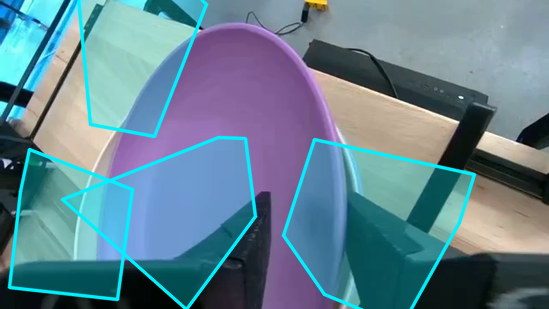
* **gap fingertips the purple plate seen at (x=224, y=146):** 3.4 inches.
